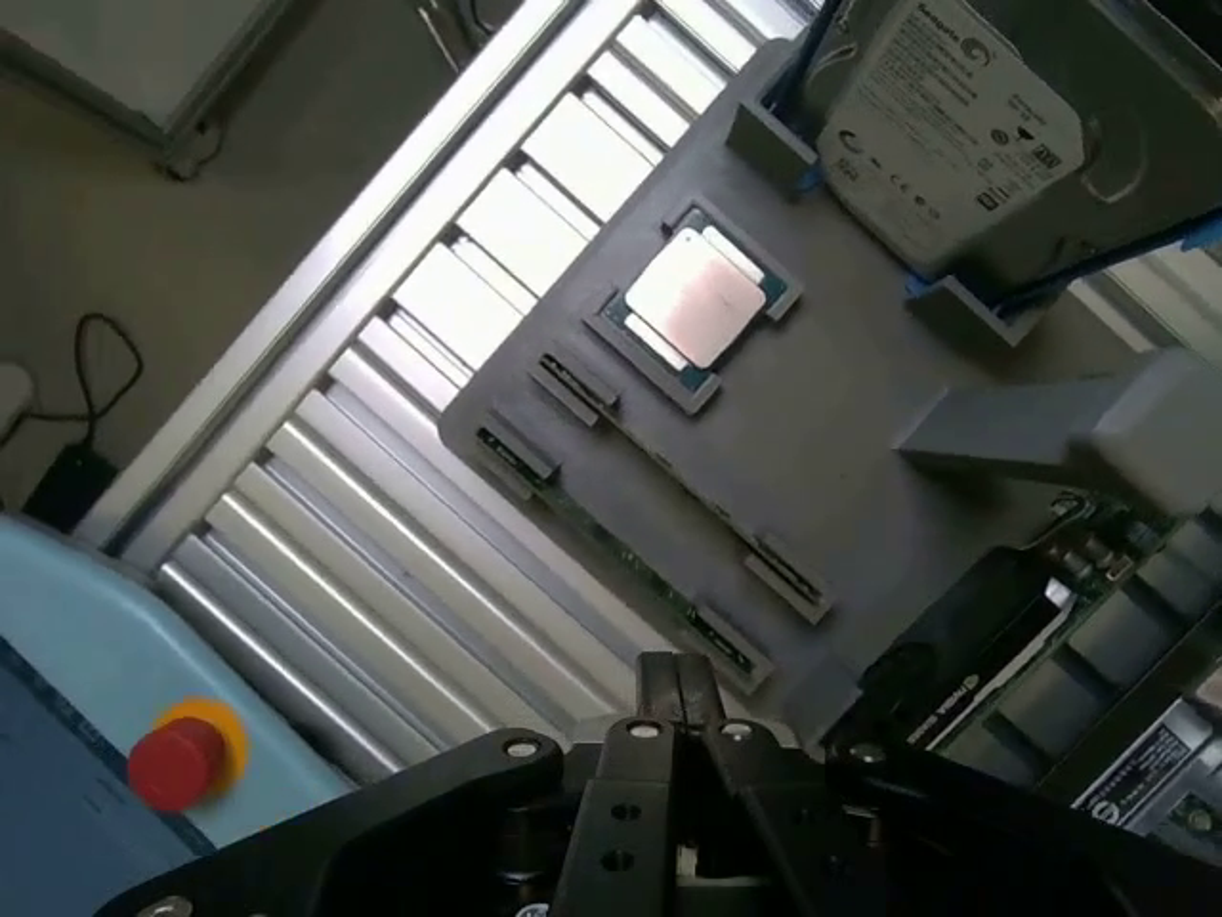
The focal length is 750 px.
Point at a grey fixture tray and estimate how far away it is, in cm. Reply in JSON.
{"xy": [860, 442], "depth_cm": 29.5}
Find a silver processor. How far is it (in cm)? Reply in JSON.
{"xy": [697, 297], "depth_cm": 28.0}
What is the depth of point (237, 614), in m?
0.315
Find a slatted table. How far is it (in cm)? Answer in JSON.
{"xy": [401, 497], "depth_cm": 31.0}
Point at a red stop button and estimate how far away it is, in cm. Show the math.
Position in the image: (182, 755)
Endpoints: (149, 733), (207, 792)
Size in the image = √((207 - 149)² + (792 - 733)²) = 83 px
Physical size ≈ 2.8 cm
Distance = focal length × physical size / size in the image = 750 × 2.8 / 83 = 25.3 cm
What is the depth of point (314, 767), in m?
0.278
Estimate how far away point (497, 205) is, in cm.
30.2
